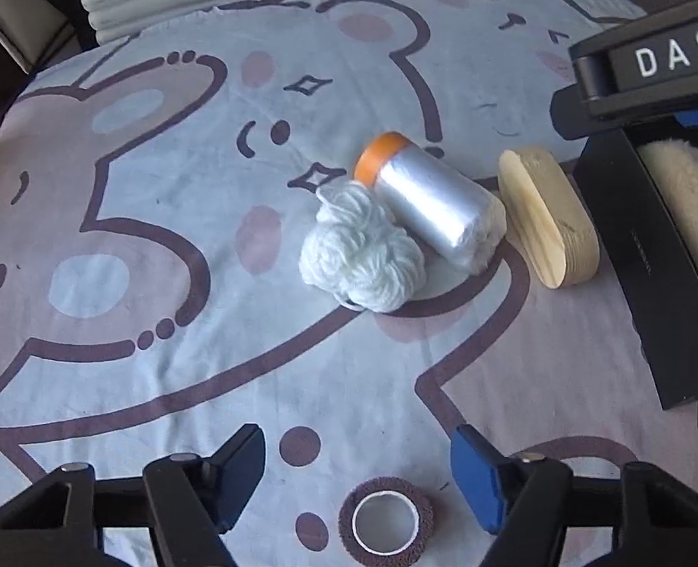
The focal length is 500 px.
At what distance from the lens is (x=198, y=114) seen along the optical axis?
1.177ft

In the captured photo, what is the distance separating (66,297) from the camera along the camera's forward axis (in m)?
0.289

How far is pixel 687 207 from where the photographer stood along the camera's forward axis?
0.220 metres

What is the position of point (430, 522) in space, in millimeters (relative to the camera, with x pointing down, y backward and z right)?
(107, -202, 37)

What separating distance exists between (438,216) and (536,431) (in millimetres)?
125

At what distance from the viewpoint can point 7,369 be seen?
0.887 ft

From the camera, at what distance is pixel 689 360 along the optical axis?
0.209 metres

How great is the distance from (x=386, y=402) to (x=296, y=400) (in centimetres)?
4.6

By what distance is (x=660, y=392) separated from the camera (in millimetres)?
237

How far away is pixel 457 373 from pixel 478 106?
211 mm

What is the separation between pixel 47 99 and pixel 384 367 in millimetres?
409

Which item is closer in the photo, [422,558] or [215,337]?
[422,558]

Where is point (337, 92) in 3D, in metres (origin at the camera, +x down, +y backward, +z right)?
(-0.147, -0.361, -0.009)

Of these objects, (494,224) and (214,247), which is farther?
(214,247)

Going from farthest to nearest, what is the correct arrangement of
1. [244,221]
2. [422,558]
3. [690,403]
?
[244,221], [690,403], [422,558]

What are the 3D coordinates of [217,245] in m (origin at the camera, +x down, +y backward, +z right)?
(-0.024, -0.296, -0.080)

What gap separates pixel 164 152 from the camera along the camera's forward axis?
34.0 centimetres

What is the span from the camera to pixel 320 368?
0.256 m

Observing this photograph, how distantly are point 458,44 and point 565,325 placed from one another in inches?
10.54

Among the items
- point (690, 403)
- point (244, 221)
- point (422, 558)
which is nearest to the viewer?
point (422, 558)

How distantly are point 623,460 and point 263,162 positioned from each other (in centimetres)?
28.9

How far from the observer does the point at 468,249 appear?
25.9 cm

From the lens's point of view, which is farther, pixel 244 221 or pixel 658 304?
pixel 244 221
